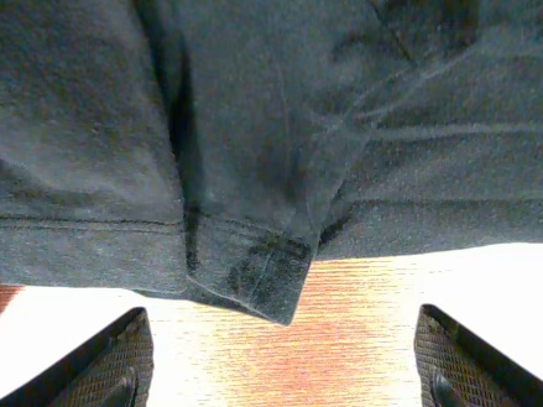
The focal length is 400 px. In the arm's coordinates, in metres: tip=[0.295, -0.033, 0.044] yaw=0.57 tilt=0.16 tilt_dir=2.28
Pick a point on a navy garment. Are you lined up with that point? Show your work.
Navy garment: at (184, 126)
Going straight down, the gripper lands at: (286, 260)
Gap right in the picture: about -0.033 m
Gap up in the picture: about 0.040 m
Picture right, in the arm's axes = (cos(yaw), sin(yaw)) = (cos(0.57), sin(0.57)) = (0.842, 0.540)
Picture up, in the arm's axes = (-sin(yaw), cos(yaw)) = (-0.540, 0.842)
Move = gap right * picture right + gap up * picture up = -0.033 * (0.842, 0.540) + 0.040 * (-0.540, 0.842) = (-0.049, 0.016) m
Goal = tip + move = (0.295, -0.033) + (-0.049, 0.016) = (0.246, -0.017) m
Length of the move = sqrt((-0.049)^2 + 0.016^2) = 0.052 m
Lined up (within 0.02 m)? 0.052 >= 0.02, so no
